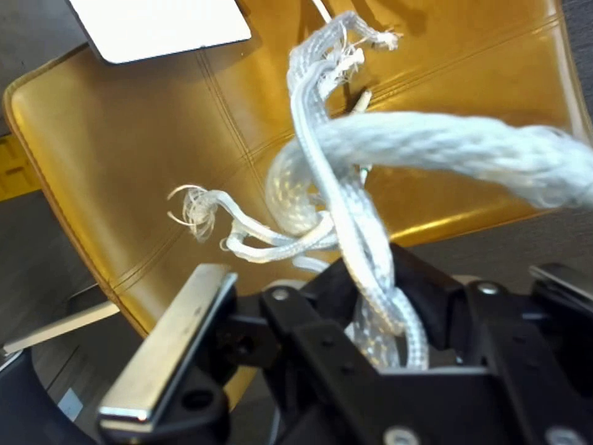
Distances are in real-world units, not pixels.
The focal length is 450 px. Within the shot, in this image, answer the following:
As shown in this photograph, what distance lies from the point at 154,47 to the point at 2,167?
37.99 inches

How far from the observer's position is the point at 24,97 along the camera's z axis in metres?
0.342

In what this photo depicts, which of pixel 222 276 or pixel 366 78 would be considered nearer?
pixel 222 276

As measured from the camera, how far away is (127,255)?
403 millimetres

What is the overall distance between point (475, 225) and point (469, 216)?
16 millimetres

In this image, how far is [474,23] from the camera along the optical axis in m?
0.523

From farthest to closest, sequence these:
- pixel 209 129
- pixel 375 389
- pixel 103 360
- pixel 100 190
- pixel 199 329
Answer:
pixel 103 360 > pixel 209 129 > pixel 100 190 > pixel 199 329 > pixel 375 389

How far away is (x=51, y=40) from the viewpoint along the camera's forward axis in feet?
2.584

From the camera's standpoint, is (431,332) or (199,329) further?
(431,332)

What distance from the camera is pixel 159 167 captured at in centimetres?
45.6

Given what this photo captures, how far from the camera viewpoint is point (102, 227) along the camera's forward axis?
385 mm

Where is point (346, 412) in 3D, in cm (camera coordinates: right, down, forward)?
(0.8, 3.2, 7.7)

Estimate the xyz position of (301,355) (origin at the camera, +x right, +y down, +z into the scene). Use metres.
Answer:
(0.001, 0.028, 0.097)

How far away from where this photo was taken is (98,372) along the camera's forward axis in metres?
1.442

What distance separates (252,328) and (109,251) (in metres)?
0.306

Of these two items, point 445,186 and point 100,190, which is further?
point 445,186

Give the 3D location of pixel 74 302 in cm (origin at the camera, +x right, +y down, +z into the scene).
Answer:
(-70.2, 25.3, 143.0)

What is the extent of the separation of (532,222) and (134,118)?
1.380m

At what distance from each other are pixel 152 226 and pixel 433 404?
385 mm

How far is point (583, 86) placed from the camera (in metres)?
1.260

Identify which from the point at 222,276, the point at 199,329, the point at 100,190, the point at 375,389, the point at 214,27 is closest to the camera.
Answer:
the point at 375,389

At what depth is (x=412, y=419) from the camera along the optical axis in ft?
0.243

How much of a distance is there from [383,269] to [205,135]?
0.425 metres
